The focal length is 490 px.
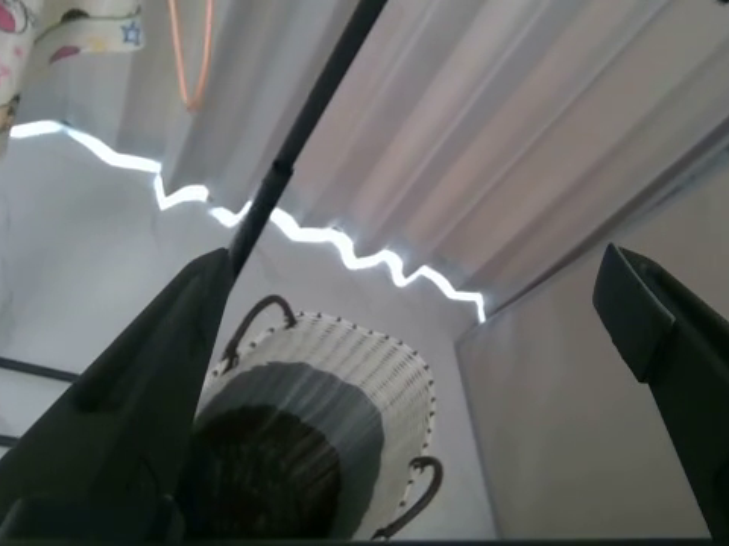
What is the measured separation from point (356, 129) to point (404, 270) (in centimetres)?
54.5

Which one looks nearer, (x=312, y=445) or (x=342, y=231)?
(x=312, y=445)

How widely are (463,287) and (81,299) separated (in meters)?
1.186

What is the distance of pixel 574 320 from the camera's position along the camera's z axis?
52.78 inches

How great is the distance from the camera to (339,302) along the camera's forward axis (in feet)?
4.760

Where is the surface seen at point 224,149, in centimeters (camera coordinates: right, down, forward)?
(-36.9, -32.7, 131.0)

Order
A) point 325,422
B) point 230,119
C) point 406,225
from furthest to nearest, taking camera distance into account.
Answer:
point 406,225 → point 230,119 → point 325,422

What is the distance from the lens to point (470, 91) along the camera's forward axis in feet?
3.941

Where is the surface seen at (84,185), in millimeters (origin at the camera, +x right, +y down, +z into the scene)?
(-691, -216, 1229)

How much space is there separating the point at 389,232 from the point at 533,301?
49.0 cm

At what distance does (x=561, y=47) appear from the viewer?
1110mm

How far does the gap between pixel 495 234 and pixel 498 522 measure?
2.773 feet

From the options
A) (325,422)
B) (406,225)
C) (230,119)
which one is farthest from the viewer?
(406,225)

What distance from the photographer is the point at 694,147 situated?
4.204ft

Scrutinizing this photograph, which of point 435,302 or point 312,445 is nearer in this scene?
point 312,445

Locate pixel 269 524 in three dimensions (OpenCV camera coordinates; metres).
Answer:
(-0.184, 0.490, 0.963)

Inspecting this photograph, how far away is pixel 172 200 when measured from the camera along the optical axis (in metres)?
1.332

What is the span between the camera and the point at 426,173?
1399 mm

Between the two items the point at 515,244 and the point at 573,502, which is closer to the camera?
the point at 573,502

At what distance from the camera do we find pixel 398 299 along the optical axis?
1589mm

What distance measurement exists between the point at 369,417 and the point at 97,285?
67.5 centimetres

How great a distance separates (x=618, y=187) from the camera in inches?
55.87

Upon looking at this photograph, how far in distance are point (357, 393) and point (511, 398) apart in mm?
632
